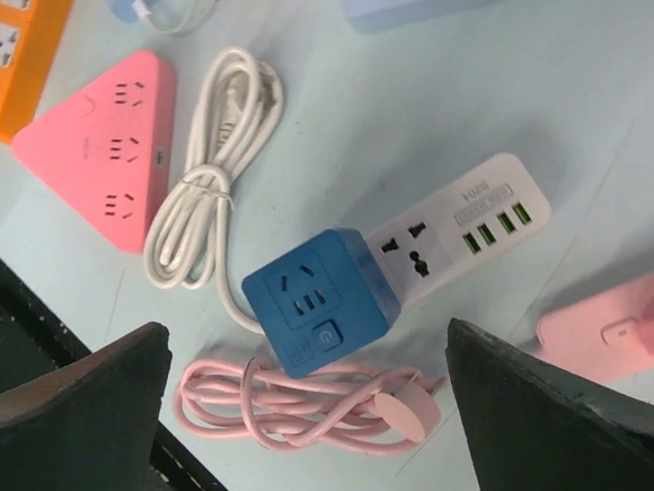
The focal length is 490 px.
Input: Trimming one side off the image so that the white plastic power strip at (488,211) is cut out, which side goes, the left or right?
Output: right
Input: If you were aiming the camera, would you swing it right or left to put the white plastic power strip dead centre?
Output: right
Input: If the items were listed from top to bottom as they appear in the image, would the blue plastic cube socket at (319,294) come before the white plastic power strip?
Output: no
